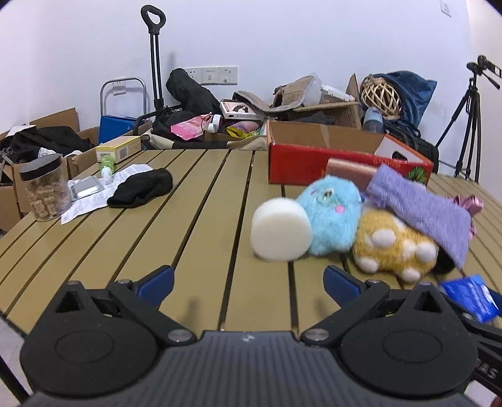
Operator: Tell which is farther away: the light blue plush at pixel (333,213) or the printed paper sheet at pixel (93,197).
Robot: The printed paper sheet
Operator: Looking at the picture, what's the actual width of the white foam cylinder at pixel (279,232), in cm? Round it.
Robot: 6cm
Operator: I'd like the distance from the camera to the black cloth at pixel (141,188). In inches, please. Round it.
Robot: 13in
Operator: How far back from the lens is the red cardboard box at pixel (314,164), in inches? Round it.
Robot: 15in
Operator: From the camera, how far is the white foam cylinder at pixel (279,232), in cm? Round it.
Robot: 22cm
